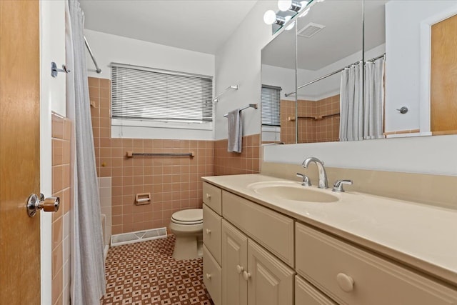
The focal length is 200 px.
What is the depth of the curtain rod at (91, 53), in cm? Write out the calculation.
Endpoints: (84, 38), (100, 73)
Actual size ≈ 41.0 cm
Apparent size = √((100 − 84)² + (73 − 38)²) = 38 px
Depth = focal length × actual size ÷ apparent size = 200 × 41.0 ÷ 38 = 215.8 cm
